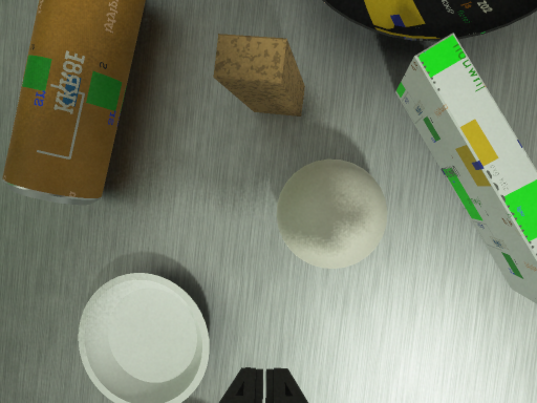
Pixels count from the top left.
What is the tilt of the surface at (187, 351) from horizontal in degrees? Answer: 0°
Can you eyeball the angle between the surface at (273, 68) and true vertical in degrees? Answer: 90°
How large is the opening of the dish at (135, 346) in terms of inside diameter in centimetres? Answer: 8 cm
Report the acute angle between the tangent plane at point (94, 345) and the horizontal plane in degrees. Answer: 59°
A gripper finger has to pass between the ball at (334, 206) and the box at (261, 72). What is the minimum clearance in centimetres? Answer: 3 cm
